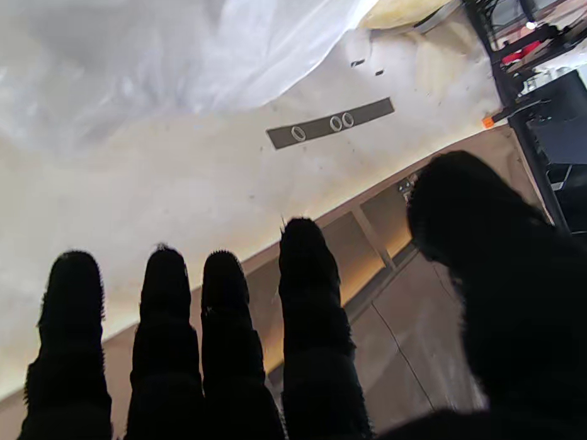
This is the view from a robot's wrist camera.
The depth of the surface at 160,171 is 40.0 cm.
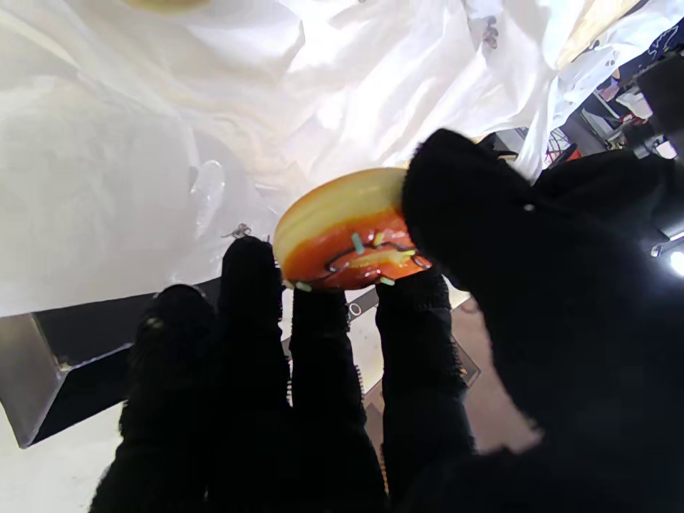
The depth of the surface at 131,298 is 18.6 cm.
